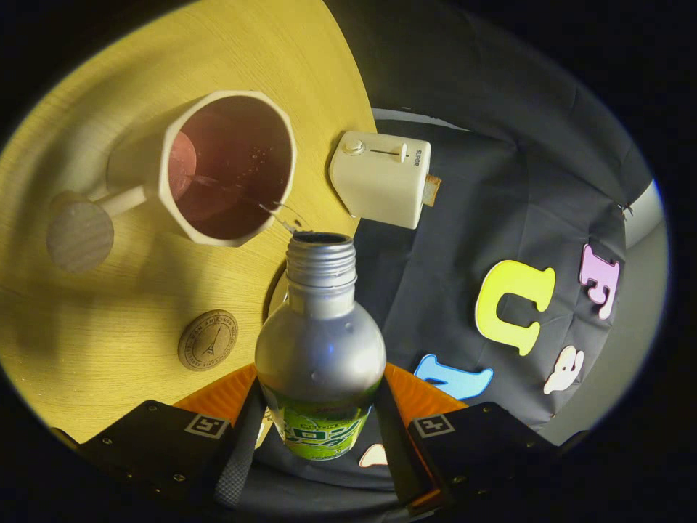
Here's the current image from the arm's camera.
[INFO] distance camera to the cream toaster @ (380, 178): 35 cm
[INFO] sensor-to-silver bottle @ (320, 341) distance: 9 cm
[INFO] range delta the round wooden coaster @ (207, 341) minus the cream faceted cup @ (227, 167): 9 cm
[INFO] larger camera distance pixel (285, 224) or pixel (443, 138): Pixel (443, 138)
